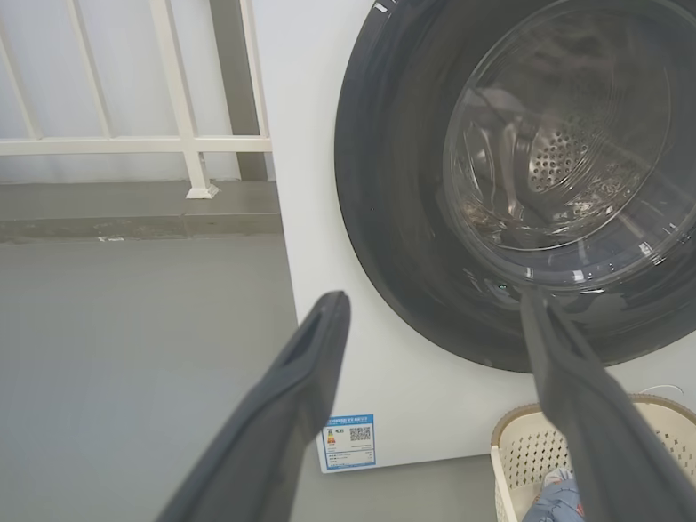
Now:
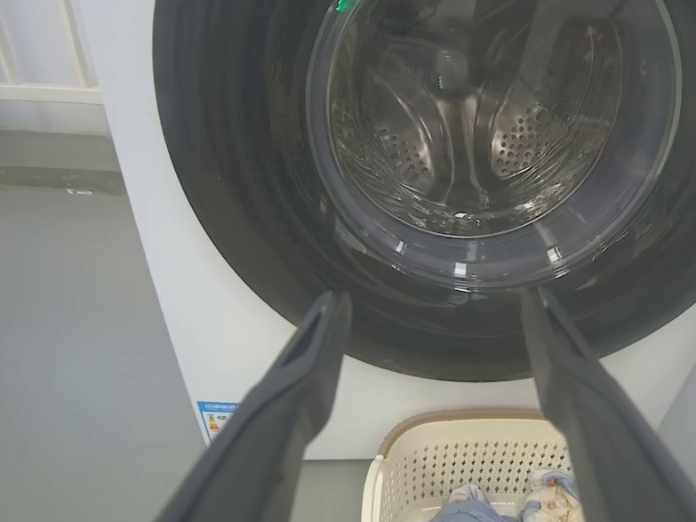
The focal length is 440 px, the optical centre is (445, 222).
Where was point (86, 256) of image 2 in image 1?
[137, 301]
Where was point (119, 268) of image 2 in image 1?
[173, 309]
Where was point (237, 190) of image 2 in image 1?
[389, 227]
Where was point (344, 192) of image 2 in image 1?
[461, 220]
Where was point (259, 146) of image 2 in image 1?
[406, 189]
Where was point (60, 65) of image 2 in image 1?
[87, 117]
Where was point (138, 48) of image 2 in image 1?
[310, 116]
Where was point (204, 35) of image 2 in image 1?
[378, 104]
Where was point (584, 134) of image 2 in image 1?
[648, 156]
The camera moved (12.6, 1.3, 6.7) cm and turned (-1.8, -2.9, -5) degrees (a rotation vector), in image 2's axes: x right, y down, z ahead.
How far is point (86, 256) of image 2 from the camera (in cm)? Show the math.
Match in image 1: (137, 301)
Lens distortion: too large to triangulate
Depth by eye ≈ 89.5 cm
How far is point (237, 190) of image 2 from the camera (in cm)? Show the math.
Match in image 1: (389, 227)
Lens distortion: small
With the camera's turn undone = (389, 227) rotated by (1.8, 2.9, 5) degrees = (412, 209)
Shift in x = 412 - 237 = 175 px
Pixels from centre = 412 - 445 = -33 px
Depth = (focal length · move right - pixels from centre · move ahead) / shift = (440 · 12.6 - (-33) · 6.7) / 175 = (5544 - (-221.1)) / 175 = 5765.1 / 175 = 32.9 cm
